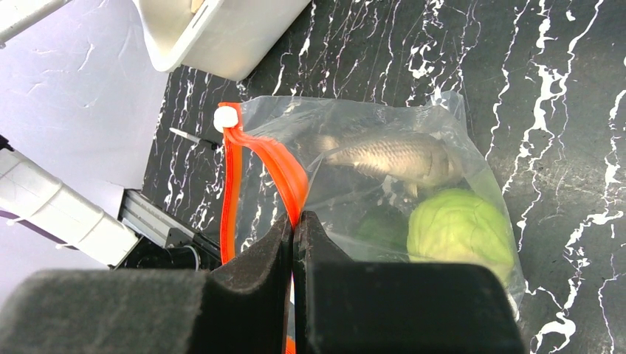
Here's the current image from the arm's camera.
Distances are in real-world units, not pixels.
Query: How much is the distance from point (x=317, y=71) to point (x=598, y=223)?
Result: 0.363 metres
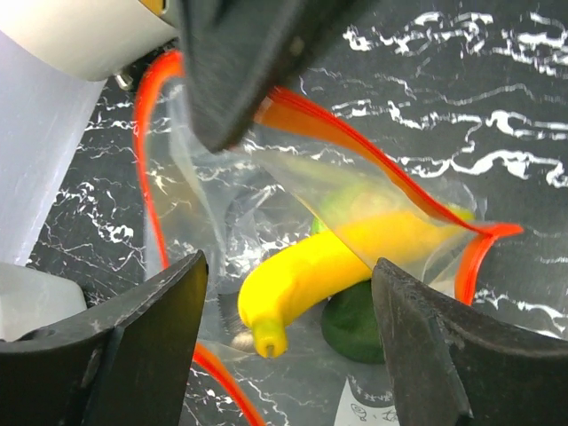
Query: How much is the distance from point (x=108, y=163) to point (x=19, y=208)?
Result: 0.162 metres
